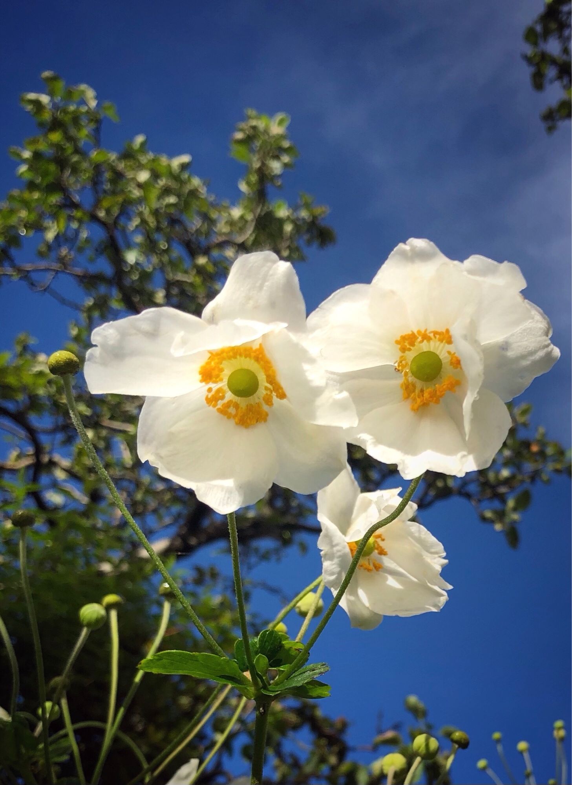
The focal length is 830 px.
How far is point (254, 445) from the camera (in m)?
0.23
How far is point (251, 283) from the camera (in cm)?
22.2
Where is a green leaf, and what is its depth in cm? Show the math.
Location: (196, 666)
Endpoints: (139, 662), (247, 679)
Span in pixels = √((247 − 139)² + (679 − 662)²) = 109 px
True span ≈ 2.8 cm
Distance from the camera = focal length × true span ÷ span in pixels = 830 × 2.8 ÷ 109 = 21.3 cm
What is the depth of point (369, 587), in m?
0.26
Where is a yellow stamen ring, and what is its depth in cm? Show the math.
Location: (240, 384)
Endpoints: (214, 351), (267, 418)
Span in pixels = √((267 − 214)² + (418 − 351)²) = 85 px
True span ≈ 2.4 cm
Distance from the camera = focal length × true span ÷ span in pixels = 830 × 2.4 ÷ 85 = 23.4 cm
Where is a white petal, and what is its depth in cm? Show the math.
Location: (207, 450)
Endpoints: (141, 414), (269, 485)
Span in pixels = √((269 − 141)² + (485 − 414)²) = 146 px
True span ≈ 4.0 cm
Distance from the camera = focal length × true span ÷ span in pixels = 830 × 4.0 ÷ 146 = 22.7 cm
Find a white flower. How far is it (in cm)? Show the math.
Location: (230, 388)
Endpoints: (127, 318), (338, 471)
Span in pixels = √((338 − 127)² + (471 − 318)²) = 261 px
True span ≈ 7.1 cm
Distance from the camera = focal length × true span ÷ span in pixels = 830 × 7.1 ÷ 261 = 22.6 cm
